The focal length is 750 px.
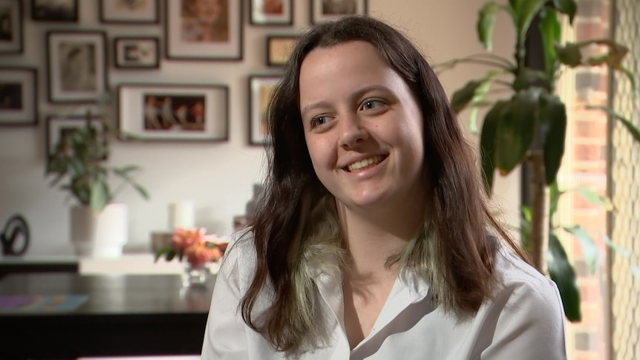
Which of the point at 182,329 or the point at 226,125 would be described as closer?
the point at 182,329

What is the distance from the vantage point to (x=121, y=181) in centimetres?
418

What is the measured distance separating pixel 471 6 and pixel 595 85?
1.08 m

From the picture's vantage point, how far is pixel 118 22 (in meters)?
4.16

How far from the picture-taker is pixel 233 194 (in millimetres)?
4215

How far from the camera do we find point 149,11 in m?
4.18

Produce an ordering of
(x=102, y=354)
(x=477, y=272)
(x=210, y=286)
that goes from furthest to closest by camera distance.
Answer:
(x=210, y=286) > (x=102, y=354) > (x=477, y=272)

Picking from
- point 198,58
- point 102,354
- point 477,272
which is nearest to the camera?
point 477,272

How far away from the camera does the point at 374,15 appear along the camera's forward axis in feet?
12.9

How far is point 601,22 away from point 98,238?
8.82 feet

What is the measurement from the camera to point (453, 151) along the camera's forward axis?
1.25 m

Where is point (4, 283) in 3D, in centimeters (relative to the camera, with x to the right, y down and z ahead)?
(-116, 38, 274)

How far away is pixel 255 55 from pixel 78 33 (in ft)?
3.22

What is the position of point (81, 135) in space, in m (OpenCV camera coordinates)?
(-1.27, -0.24, 3.96)

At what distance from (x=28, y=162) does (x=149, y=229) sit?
2.51 ft

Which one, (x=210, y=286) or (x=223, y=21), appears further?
(x=223, y=21)

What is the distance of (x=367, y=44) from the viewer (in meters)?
1.19

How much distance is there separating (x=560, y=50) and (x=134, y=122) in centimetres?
249

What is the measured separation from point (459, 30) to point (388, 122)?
3.25 m

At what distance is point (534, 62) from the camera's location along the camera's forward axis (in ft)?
13.3

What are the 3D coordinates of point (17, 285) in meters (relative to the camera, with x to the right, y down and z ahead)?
(-1.09, 0.38, 2.69)

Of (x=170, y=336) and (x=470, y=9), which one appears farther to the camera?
(x=470, y=9)

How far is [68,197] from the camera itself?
4.16 meters
